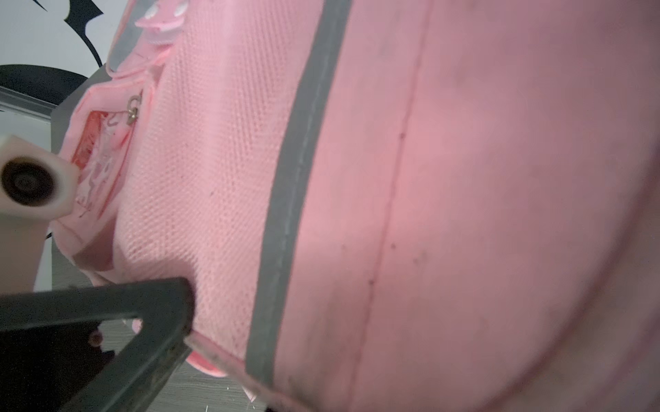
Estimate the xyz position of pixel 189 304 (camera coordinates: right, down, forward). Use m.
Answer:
(-0.043, 0.031, 0.079)

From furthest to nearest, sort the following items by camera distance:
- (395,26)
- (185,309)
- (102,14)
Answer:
(102,14) → (185,309) → (395,26)

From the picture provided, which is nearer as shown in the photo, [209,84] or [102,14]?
[209,84]

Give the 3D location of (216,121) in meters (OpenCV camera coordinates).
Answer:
(-0.037, -0.029, 0.084)

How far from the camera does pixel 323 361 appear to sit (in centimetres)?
6.5

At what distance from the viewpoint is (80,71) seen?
458mm

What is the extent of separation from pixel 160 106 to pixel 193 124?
0.060 ft

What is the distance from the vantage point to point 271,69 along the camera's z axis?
7.5 centimetres

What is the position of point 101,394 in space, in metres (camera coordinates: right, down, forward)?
(-0.064, 0.052, 0.068)

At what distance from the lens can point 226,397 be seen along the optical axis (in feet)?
0.81

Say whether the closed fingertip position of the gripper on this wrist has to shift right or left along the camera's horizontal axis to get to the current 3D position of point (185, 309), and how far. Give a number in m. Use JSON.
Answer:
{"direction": "left", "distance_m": 0.043}

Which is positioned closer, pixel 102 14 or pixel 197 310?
pixel 197 310

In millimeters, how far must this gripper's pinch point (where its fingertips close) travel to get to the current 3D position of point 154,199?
80

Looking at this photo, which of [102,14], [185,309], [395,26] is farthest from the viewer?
[102,14]

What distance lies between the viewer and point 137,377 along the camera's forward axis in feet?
0.23

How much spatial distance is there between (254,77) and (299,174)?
1.58 inches

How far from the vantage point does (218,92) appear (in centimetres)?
8.5

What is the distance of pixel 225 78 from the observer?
0.09 meters

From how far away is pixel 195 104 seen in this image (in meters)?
0.09

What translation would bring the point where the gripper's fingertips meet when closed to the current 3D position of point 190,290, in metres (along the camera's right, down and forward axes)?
(-0.043, -0.023, -0.014)

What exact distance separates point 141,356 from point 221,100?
8.3cm

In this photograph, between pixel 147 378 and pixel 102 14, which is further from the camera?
pixel 102 14

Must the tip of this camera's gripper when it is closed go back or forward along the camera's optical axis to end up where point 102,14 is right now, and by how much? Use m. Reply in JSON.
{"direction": "forward", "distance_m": 0.275}

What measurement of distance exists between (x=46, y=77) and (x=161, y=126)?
644mm

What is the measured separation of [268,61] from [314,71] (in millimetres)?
22

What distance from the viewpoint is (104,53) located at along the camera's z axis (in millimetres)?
432

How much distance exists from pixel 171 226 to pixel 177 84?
0.05 metres
